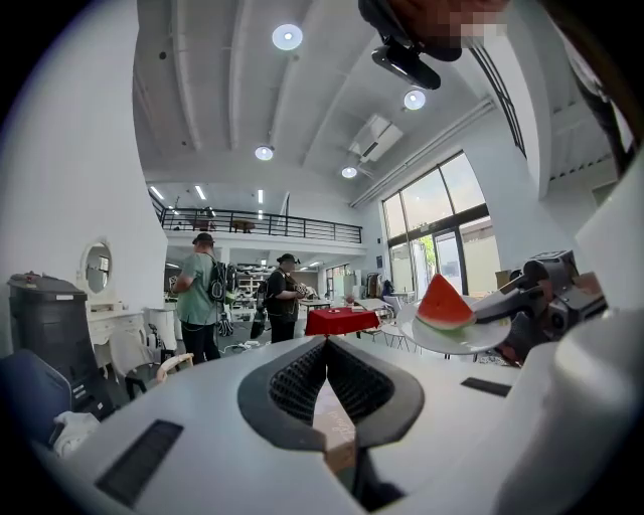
the balcony railing at pixel column 263, row 223 depth value - 513 centimetres
the red-covered table at pixel column 342, row 320 camera range - 172 centimetres
distance camera to the spot at column 363, row 224 - 645 centimetres
closer one (the spot at column 453, row 215, the spot at column 321, row 233) - the spot at column 453, row 215
